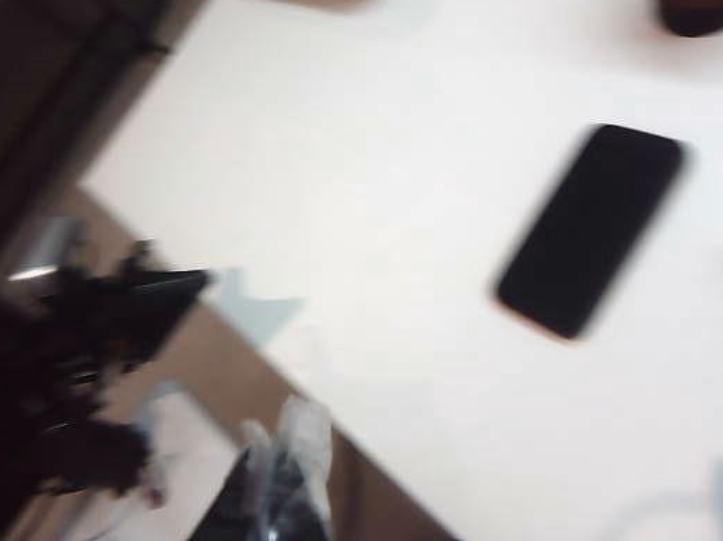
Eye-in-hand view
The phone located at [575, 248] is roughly 2.7 in across.
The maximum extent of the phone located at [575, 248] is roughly 6.4 in.
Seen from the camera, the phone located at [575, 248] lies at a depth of 18.4 in.
